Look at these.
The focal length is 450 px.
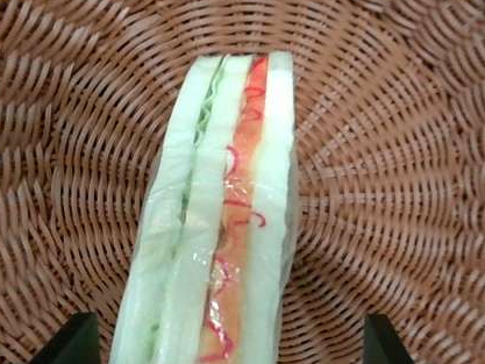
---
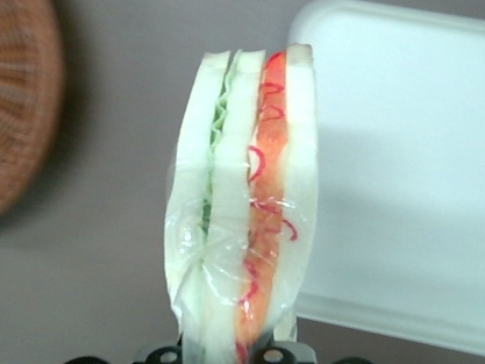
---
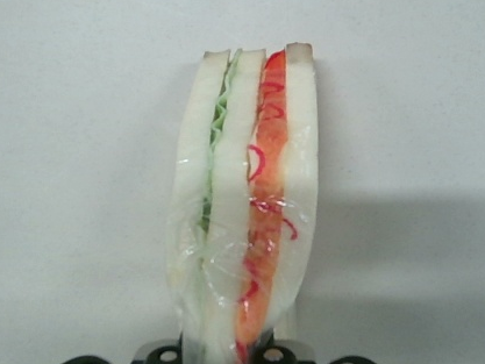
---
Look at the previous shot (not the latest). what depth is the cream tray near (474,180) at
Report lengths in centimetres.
The cream tray near (474,180) sits about 35.8 cm away.
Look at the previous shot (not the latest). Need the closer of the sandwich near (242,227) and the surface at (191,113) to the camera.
The sandwich near (242,227) is the nearer one.
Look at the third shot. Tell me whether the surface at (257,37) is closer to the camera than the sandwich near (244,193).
No.
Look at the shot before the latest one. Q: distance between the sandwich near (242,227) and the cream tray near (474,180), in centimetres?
Around 30.1 cm.
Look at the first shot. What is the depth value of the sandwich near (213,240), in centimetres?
Approximately 14.9 cm.
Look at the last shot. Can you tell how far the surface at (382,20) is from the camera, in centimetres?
It's 19.9 cm away.
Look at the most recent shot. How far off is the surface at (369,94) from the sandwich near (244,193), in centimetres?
Around 10.4 cm, point to point.
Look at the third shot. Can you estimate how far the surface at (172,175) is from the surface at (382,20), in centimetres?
That's roughly 12.1 cm.
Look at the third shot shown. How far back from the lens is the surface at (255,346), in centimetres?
Approximately 12.3 cm.
